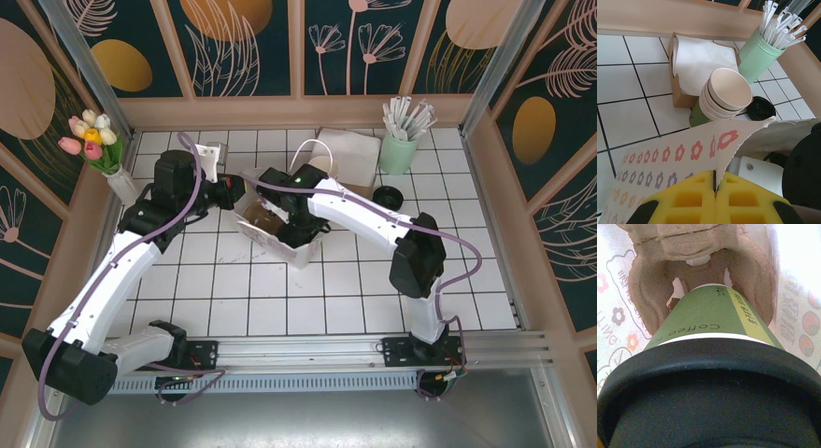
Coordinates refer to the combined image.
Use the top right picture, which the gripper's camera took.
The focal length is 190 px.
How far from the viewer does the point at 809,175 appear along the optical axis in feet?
0.336

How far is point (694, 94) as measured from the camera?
1.388 feet

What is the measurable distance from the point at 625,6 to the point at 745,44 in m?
0.338

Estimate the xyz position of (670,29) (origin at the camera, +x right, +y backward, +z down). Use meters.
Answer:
(-0.121, -0.590, -0.263)

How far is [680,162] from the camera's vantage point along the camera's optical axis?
133 millimetres

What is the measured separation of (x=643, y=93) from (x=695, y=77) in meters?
0.132

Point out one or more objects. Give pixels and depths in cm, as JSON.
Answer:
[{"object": "loose black lid", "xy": [761, 107], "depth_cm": 55.7}]

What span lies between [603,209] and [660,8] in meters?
0.495

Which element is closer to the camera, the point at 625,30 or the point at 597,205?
the point at 597,205

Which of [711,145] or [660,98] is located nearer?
[711,145]

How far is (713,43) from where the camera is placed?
551 millimetres

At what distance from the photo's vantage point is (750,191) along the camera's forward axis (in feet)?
0.232

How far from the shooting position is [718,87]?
1.178 ft

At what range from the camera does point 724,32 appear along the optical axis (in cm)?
70.9

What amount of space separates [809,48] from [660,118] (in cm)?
66.1

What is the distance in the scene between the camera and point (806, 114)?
2.230 ft

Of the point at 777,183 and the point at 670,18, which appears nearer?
the point at 777,183

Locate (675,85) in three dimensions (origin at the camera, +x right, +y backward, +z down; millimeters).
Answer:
(-81, -446, -63)
